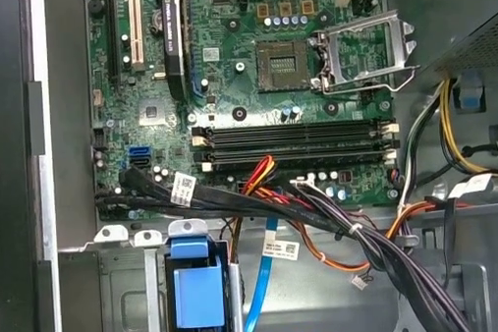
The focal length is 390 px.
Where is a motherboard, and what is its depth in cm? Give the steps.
Location: (215, 78)
Opposite edges: (91, 95), (391, 95)
Size in the image = 391 - 91 = 300 px
True size ≈ 24.4 cm
Distance = focal length · true size / size in the image = 390 · 24.4 / 300 = 31.7 cm
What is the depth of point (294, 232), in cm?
32.5
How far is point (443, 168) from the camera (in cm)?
31.7
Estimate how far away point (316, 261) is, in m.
0.328
